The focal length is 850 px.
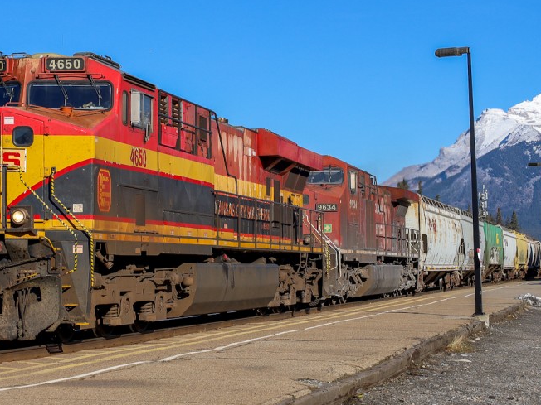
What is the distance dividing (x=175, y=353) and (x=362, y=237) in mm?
15116

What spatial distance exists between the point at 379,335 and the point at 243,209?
13.9 feet

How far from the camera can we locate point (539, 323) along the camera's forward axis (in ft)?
70.5

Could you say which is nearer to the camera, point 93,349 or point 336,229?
point 93,349

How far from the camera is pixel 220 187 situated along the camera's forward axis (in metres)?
16.6

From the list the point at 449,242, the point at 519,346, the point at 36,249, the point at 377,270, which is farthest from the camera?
the point at 449,242

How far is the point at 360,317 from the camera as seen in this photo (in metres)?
18.7

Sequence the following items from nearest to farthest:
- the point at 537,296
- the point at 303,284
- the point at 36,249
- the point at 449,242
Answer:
the point at 36,249, the point at 303,284, the point at 537,296, the point at 449,242

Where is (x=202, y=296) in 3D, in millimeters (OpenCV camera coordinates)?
(-1205, 1650, 14998)

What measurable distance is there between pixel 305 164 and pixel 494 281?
110 feet

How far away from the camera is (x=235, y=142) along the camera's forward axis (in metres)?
17.8

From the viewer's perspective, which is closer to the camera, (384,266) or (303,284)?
(303,284)

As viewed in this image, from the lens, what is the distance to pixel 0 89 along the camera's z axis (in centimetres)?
1258

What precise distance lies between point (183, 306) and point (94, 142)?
157 inches

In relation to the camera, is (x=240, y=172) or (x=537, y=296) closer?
(x=240, y=172)

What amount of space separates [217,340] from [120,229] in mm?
2393

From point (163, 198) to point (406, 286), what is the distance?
761 inches

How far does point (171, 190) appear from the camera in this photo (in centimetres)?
1411

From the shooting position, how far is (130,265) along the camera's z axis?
13043 mm

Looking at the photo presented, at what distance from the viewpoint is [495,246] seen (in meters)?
49.2

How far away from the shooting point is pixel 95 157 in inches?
464

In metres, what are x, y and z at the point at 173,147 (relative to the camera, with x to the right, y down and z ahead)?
(-1.64, -0.93, 14.43)

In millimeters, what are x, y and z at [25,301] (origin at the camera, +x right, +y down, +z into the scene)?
(-3168, 1287, 11009)
